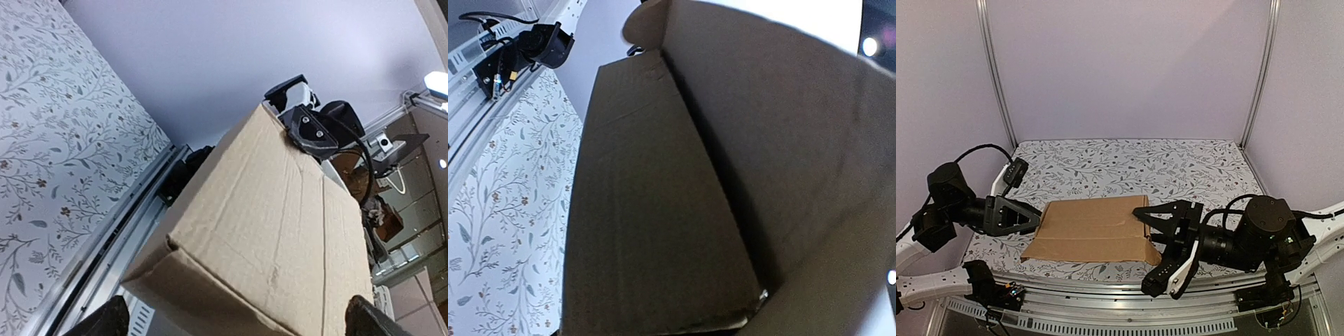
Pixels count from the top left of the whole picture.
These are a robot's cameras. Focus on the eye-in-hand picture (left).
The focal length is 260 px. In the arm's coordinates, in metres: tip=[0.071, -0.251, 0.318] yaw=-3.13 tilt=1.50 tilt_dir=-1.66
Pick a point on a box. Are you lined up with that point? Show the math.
Box: at (263, 229)
Going straight down, the gripper lands at: (237, 314)
Error right in the image ≈ -0.005 m (measured in the arm's xy plane; from this camera angle, the point appears right of the landing spot)
Error up in the image ≈ 0.036 m
Image right, in the arm's axes = (cos(yaw), sin(yaw)) = (cos(-3.13), sin(-3.13)) = (-1.000, -0.012)
Image up, in the arm's axes = (-sin(yaw), cos(yaw)) = (0.012, -1.000)
Move = error right × image right + error up × image up = -0.005 × (-1.000, -0.012) + 0.036 × (0.012, -1.000) = (0.005, -0.036) m
Goal = tip + move = (0.071, -0.251) + (0.005, -0.036) = (0.076, -0.287) m
Distance to move = √(0.005² + (-0.036)²) = 0.036 m
Lined up (within 0.02 m)? 0.036 ≥ 0.02, so no
